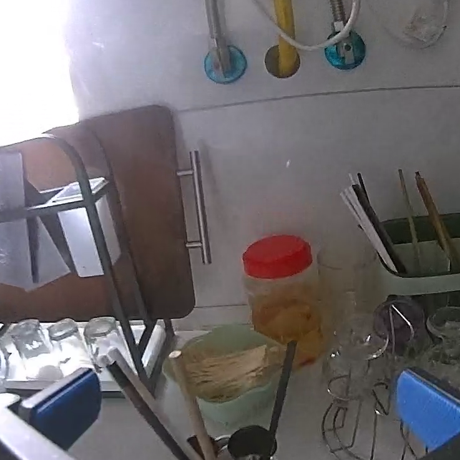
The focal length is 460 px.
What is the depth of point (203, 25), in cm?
54.4
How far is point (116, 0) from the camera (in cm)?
53.6
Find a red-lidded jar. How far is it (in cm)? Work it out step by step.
Position in the image: (281, 276)
Endpoints: (249, 304), (318, 296)
Span in the image = sqrt((318 - 249)^2 + (304 - 296)^2) = 69 px
True span ≈ 9.4 cm
Depth = focal length * true span / span in the image = 460 * 9.4 / 69 = 62.7 cm
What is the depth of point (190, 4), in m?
0.531
